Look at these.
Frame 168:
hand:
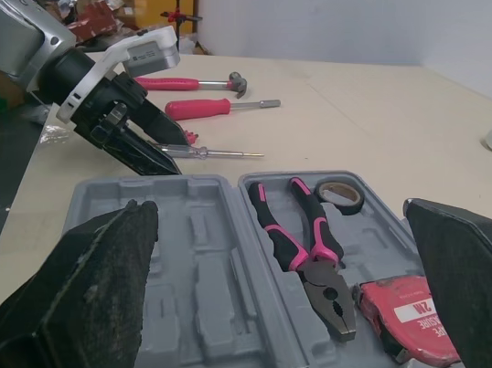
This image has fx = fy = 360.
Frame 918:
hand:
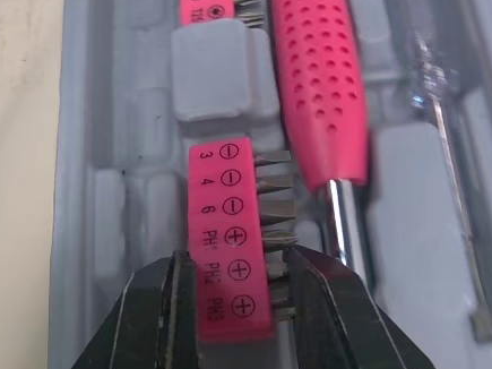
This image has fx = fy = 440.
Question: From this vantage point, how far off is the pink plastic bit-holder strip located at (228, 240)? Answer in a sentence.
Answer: Along the camera's viewing axis, the pink plastic bit-holder strip located at (228, 240) is 10.2 cm out.

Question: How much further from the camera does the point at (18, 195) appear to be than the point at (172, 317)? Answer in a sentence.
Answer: The additional distance from the camera to the point at (18, 195), beyond the point at (172, 317), is 6.4 cm.

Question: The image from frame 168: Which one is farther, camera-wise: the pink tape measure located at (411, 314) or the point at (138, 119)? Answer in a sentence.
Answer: Of the pink tape measure located at (411, 314) and the point at (138, 119), the more remote from the camera is the point at (138, 119).

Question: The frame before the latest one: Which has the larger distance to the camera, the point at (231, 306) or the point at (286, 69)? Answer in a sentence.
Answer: Of the pair the point at (231, 306) and the point at (286, 69), the one farther out is the point at (286, 69).

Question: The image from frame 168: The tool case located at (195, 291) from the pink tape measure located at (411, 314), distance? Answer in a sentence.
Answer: The tool case located at (195, 291) and the pink tape measure located at (411, 314) sit about 12.8 cm from each other.

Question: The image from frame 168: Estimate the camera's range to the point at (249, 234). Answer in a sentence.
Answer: From where the picture was taken, the point at (249, 234) is about 25.8 cm away.

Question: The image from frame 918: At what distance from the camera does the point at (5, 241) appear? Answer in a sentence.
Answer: The point at (5, 241) is at a depth of 12.8 cm.

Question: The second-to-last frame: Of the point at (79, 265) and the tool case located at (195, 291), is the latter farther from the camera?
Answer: Yep

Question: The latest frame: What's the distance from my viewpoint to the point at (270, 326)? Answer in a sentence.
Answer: The range from the camera to the point at (270, 326) is 9.2 cm.

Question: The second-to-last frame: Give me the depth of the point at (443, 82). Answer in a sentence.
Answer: Looking through the camera, the point at (443, 82) is about 79.4 cm away.

